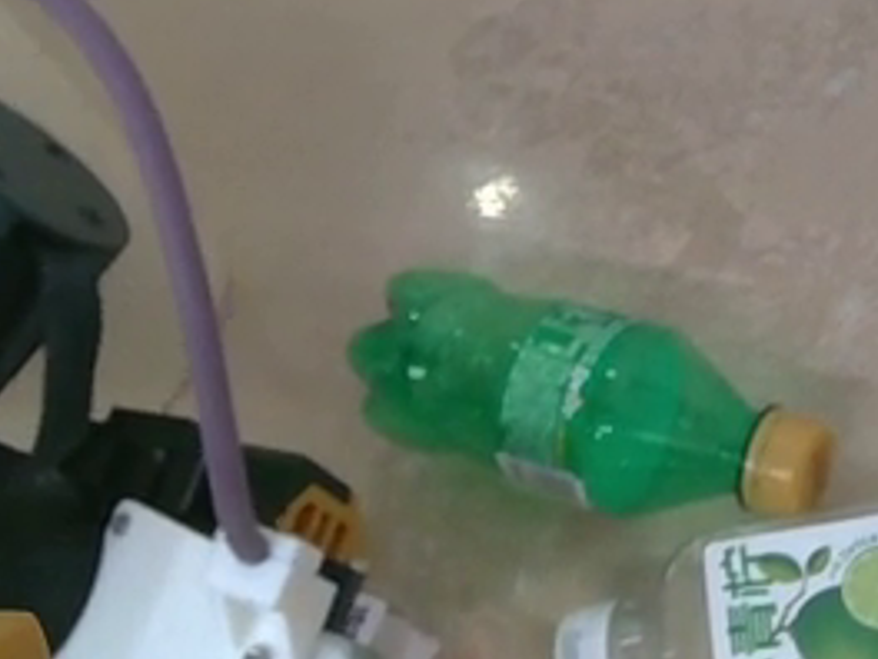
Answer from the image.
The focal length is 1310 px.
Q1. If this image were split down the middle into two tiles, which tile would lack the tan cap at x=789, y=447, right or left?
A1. left

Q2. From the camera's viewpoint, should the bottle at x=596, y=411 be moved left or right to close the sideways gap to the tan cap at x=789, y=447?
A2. right

